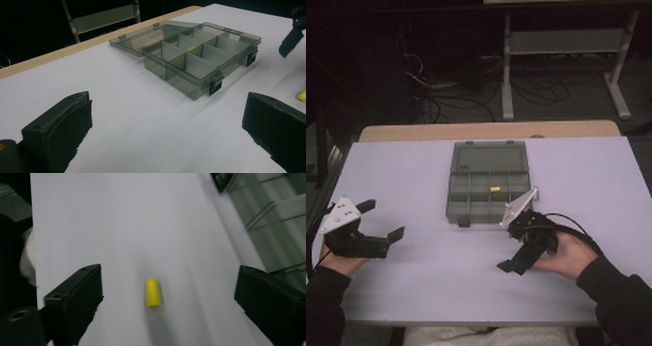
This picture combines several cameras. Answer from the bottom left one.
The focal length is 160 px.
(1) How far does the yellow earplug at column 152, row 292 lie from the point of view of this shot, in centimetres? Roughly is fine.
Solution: 14
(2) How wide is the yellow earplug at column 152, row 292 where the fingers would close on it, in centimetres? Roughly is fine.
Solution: 1
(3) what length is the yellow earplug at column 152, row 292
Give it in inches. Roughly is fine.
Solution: 1
